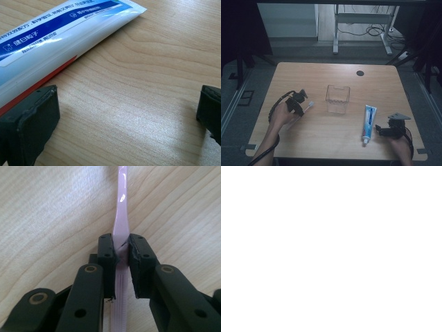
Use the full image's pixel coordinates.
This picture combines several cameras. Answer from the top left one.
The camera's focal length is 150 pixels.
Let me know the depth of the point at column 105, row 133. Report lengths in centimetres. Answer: about 9.6 cm
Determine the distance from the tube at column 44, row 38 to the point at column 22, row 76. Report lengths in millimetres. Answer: about 27 mm
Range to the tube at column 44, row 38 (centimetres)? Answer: about 9.6 cm
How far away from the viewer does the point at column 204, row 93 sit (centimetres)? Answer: about 7.8 cm
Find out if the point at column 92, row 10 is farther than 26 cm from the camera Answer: nope
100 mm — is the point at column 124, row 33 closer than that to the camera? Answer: nope
